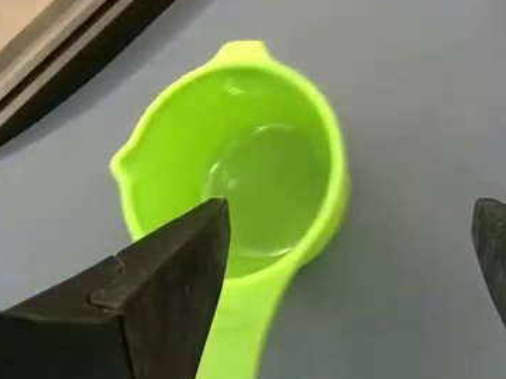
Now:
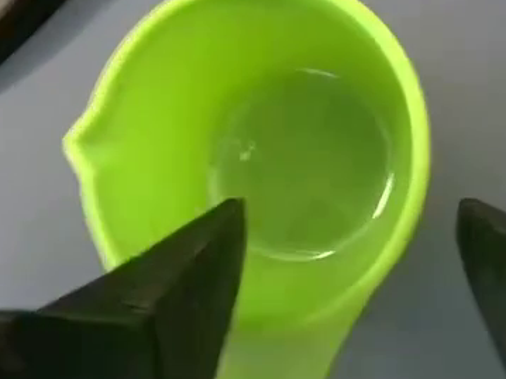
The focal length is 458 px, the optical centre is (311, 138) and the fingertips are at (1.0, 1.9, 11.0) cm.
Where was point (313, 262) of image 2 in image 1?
[270, 258]
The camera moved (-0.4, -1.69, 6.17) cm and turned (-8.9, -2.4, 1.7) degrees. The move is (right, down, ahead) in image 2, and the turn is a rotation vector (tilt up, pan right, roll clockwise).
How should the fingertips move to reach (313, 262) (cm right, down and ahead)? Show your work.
In image 1: (270, 258)
Lens distortion: small
Corrected for the turn = (270, 258) rotated by (8.9, 2.4, -1.7) degrees = (293, 185)
Parallax in y = 185 - 262 = -77 px
Pixels from centre = 185 - 138 = 47 px
Depth = (focal length * move down - pixels from centre * move ahead) / parallax = (458 * (-1.69) - 47 * 6.17) / (-77) = (-774.02 - 289.99) / (-77) = -1064.01 / (-77) = 13.8 cm
Right of the camera = (x - centre x) * depth / focal length = (313 - 311) * 13.8 / 458 = 0.1 cm
Down from the camera = (y - centre y) * depth / focal length = (262 - 138) * 13.8 / 458 = 3.7 cm
From the fingertips = (right, down, depth) - fingertips = (0.1, 3.7, 13.8) - (1.0, 1.9, 11.0) = (-0.9, 1.8, 2.8) cm
Would the fingertips close on that exact spot? no
